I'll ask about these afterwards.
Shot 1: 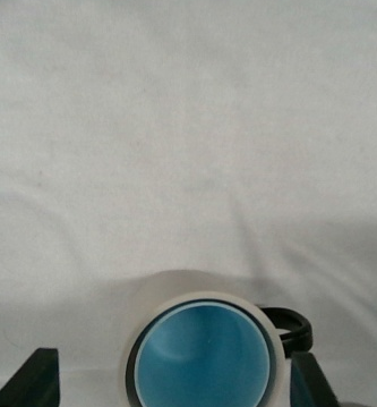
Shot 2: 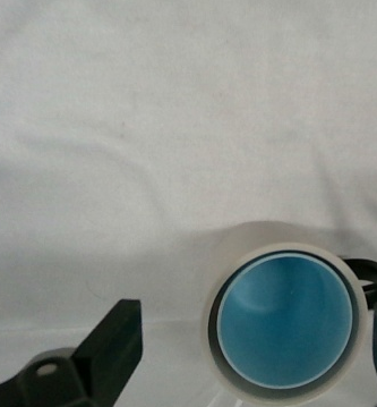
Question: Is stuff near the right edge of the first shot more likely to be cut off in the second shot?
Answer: yes

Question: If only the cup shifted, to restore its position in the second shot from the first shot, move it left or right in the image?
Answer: right

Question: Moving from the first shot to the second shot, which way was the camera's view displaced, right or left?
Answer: left

